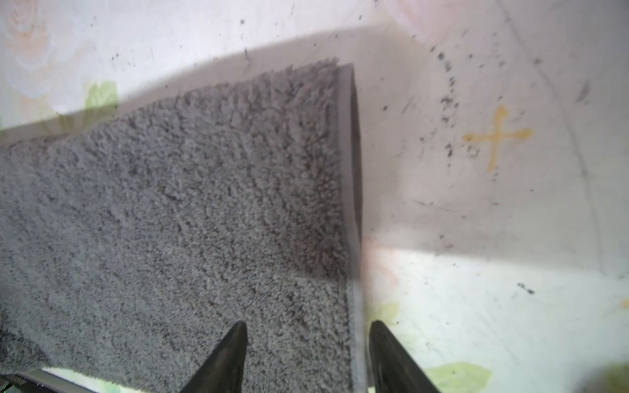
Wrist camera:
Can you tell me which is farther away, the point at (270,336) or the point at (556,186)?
the point at (270,336)
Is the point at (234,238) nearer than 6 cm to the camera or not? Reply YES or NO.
NO
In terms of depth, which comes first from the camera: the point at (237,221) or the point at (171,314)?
the point at (237,221)
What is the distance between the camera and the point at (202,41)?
roughly 13.0 cm
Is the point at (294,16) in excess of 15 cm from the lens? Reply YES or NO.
NO
